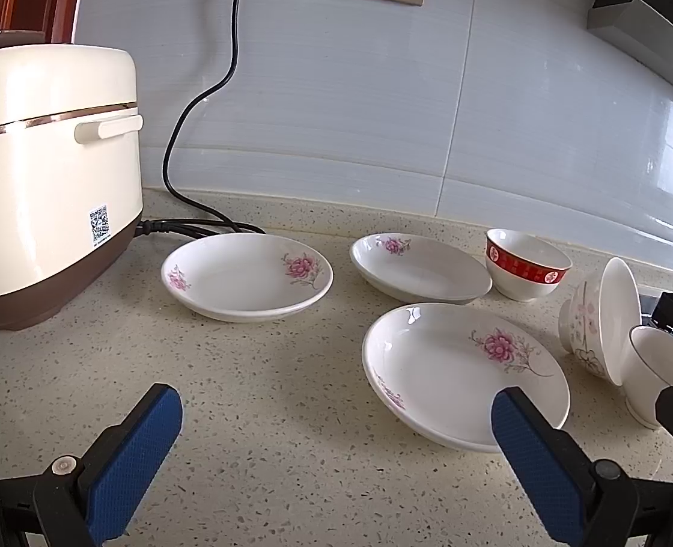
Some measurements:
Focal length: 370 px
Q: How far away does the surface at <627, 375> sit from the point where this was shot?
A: ~23.6 centimetres
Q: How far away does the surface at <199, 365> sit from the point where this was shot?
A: ~25.1 centimetres
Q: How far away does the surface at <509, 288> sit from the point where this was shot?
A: ~38.8 centimetres
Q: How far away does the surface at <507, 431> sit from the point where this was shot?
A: ~8.9 centimetres
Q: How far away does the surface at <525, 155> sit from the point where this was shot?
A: ~44.3 centimetres
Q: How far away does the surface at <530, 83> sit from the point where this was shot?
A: ~39.9 centimetres
